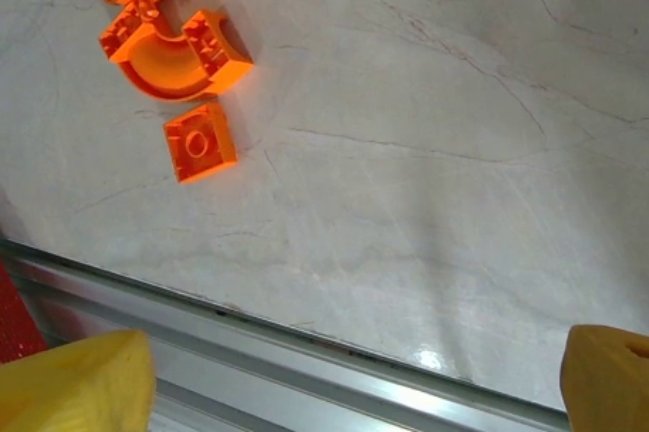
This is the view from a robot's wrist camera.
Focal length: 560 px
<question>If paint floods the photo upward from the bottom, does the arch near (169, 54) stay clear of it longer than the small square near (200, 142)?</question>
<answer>yes</answer>
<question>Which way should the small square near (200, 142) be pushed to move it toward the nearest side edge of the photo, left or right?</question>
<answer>left</answer>
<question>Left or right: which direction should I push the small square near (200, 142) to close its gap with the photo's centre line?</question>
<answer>right</answer>
